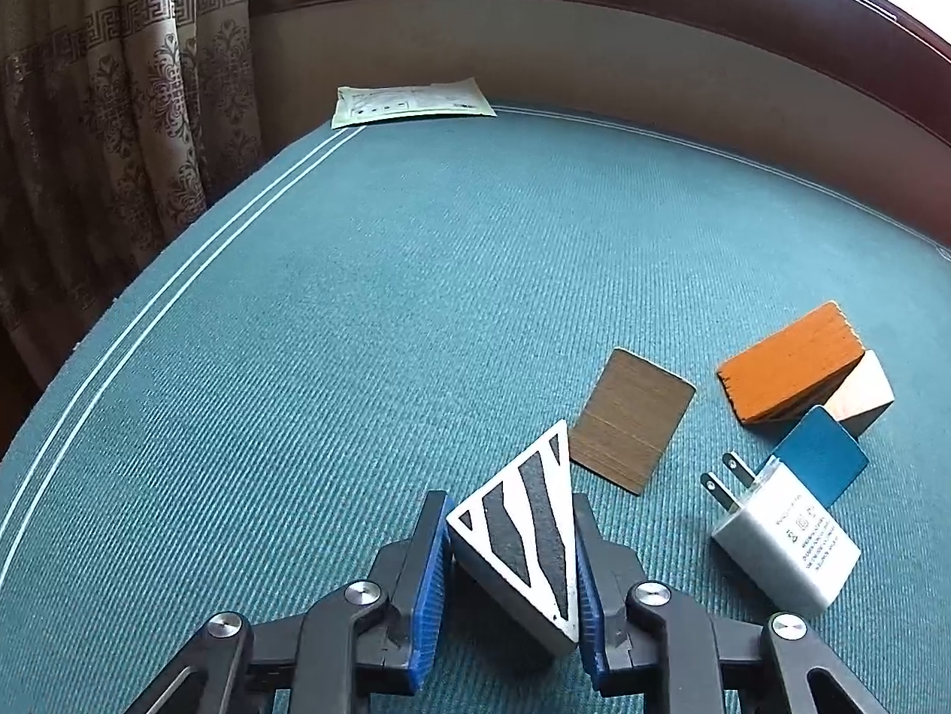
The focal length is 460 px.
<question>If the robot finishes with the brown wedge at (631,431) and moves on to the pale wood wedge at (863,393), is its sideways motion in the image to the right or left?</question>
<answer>right</answer>
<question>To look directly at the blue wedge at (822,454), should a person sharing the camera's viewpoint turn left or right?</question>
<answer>right</answer>
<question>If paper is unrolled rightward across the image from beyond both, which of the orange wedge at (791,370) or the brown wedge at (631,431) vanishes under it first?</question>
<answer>the brown wedge</answer>
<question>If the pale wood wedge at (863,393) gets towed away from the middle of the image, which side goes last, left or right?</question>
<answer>left</answer>
